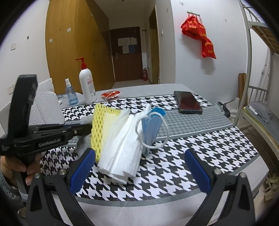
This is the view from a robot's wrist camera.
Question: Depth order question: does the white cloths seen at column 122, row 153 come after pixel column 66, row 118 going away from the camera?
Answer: No.

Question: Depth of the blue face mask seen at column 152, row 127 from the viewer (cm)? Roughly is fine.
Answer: It's about 15 cm away.

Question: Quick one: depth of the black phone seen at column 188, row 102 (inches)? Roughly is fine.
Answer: 13 in from the camera.

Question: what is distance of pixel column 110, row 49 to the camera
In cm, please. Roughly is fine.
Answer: Its depth is about 307 cm.

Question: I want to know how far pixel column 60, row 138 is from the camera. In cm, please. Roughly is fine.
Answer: It's 11 cm away.

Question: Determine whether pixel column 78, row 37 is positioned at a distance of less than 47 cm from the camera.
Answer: No.

